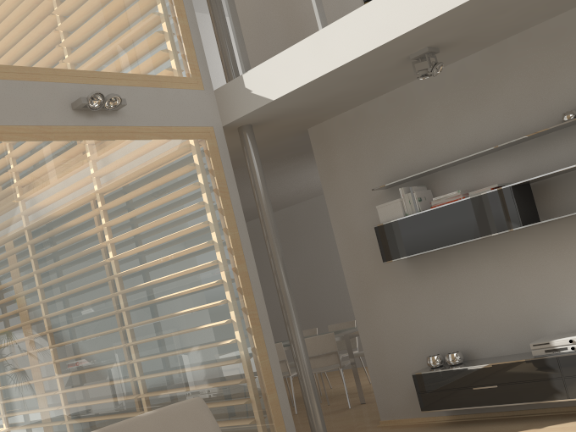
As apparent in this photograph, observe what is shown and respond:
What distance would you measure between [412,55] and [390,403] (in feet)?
9.71

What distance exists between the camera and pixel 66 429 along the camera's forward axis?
4365 mm

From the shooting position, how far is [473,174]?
5.76 metres

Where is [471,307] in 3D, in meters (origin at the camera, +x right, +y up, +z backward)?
(1.42, -0.71, -5.86)

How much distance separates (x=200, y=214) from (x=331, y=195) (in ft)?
5.06

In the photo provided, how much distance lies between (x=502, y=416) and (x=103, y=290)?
3153 millimetres

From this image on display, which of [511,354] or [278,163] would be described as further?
[278,163]

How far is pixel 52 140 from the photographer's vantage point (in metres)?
4.80

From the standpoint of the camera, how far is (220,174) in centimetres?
581

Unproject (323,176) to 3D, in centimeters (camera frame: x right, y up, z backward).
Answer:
(31, 35, -673)

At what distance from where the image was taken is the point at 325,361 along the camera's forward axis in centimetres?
795

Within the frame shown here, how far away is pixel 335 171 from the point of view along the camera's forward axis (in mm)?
6635

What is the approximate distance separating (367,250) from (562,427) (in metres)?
2.15

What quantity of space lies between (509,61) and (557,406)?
2509mm

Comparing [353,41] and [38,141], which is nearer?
[38,141]

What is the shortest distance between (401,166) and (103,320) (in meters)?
2.77

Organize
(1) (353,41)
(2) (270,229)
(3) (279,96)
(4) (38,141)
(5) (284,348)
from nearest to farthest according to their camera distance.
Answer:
(4) (38,141) → (1) (353,41) → (3) (279,96) → (2) (270,229) → (5) (284,348)

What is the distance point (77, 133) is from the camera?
495 centimetres

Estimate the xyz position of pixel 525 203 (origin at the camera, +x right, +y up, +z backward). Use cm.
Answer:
(166, 8, -534)

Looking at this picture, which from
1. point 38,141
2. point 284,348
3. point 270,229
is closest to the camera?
point 38,141

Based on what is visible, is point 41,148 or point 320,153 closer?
point 41,148

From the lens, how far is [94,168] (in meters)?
4.98

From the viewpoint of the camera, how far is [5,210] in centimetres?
444
